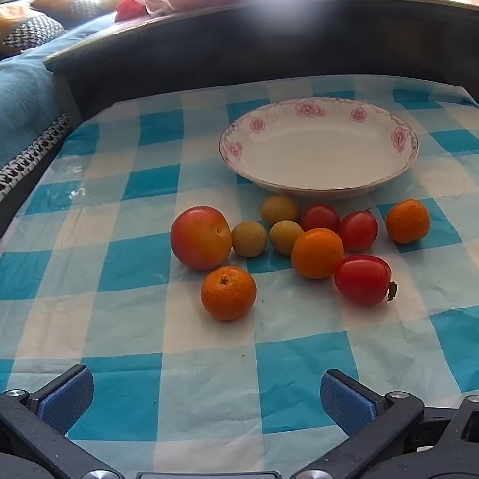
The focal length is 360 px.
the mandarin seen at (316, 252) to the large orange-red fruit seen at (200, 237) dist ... 3.0 in
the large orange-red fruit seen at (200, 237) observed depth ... 9.4 in
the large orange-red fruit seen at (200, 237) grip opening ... 1.6 in
